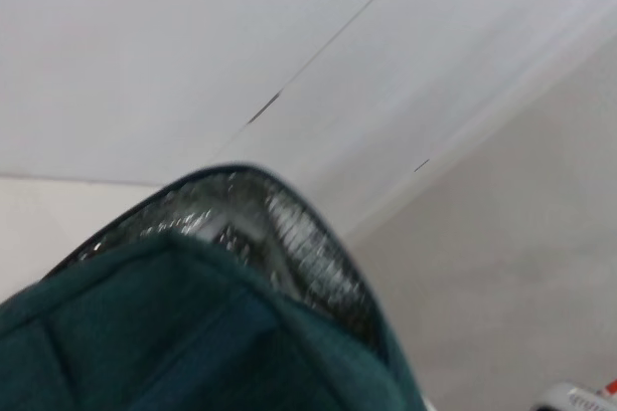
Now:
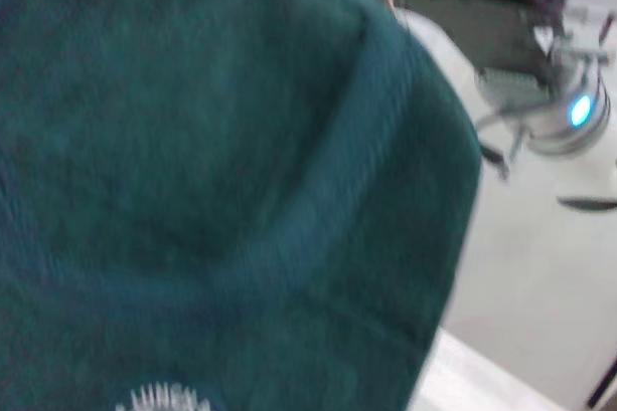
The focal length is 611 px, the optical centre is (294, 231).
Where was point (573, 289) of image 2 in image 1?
[557, 333]
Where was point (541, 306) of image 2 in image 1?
[520, 337]
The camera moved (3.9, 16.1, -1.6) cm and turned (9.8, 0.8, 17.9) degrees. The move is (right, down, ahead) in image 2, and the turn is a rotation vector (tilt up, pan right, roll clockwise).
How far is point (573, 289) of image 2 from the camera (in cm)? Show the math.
Match in image 1: (557, 333)
Lens distortion: small
Corrected for the turn = (557, 333) rotated by (-9.8, -0.8, -17.9) degrees = (591, 353)
Parallax in y = 353 - 289 = 64 px
Pixels from centre = 353 - 231 = 122 px
Depth = (focal length * move down - pixels from centre * move ahead) / parallax = (611 * 16.1 - 122 * (-1.6)) / 64 = (9837.1 - (-195.2)) / 64 = 10032.3 / 64 = 156.8 cm
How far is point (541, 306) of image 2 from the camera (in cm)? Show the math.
Match in image 1: (520, 337)
Lens distortion: small
Corrected for the turn = (520, 337) rotated by (-9.8, -0.8, -17.9) degrees = (557, 369)
Parallax in y = 369 - 306 = 63 px
Pixels from centre = 369 - 231 = 138 px
Depth = (focal length * move down - pixels from centre * move ahead) / parallax = (611 * 16.1 - 138 * (-1.6)) / 63 = (9837.1 - (-220.8)) / 63 = 10057.9 / 63 = 159.6 cm
